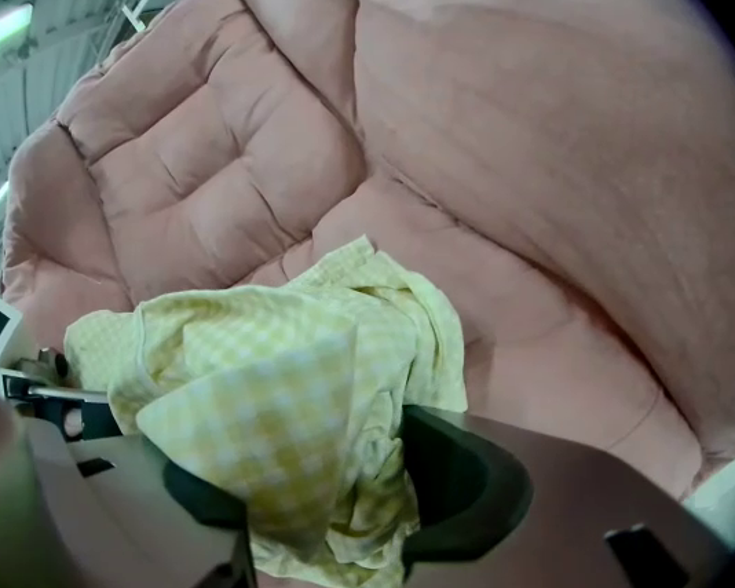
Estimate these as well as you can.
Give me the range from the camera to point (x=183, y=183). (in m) 0.196
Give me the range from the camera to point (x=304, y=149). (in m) 0.201
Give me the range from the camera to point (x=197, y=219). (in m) 0.205
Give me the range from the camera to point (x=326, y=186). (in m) 0.213
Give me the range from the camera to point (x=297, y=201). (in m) 0.214
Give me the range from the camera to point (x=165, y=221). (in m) 0.197
